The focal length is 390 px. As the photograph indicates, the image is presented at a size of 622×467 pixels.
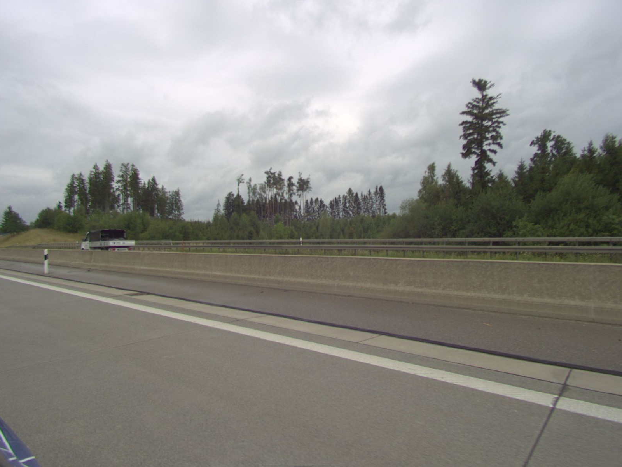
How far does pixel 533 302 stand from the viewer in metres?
6.68

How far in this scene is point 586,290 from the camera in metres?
6.24

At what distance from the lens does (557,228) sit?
122 ft

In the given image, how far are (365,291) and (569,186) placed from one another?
127 feet

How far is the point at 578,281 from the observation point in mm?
6343

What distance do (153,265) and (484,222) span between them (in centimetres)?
3729

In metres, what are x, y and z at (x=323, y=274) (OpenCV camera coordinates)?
(0.31, 0.99, 9.61)

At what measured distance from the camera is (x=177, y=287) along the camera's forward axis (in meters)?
13.8

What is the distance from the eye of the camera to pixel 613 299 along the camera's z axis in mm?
6029

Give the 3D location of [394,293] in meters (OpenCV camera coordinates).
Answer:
(1.78, 1.25, 8.30)

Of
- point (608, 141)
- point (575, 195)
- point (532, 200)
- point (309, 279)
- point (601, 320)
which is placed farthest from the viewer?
point (608, 141)

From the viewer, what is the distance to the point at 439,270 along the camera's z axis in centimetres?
784

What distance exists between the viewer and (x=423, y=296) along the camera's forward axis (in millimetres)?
7865

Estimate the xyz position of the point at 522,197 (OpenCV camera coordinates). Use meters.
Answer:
(25.22, -4.23, 46.86)

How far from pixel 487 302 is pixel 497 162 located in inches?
2304

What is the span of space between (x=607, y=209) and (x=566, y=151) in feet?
118

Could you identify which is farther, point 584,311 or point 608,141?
point 608,141

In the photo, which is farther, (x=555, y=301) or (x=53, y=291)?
(x=53, y=291)

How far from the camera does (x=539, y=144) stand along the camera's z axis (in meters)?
69.4

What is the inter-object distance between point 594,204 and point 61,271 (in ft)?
140

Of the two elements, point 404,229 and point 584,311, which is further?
point 404,229

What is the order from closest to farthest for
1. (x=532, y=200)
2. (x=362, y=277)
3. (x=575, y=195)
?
(x=362, y=277) → (x=575, y=195) → (x=532, y=200)

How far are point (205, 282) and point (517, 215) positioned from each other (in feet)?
128
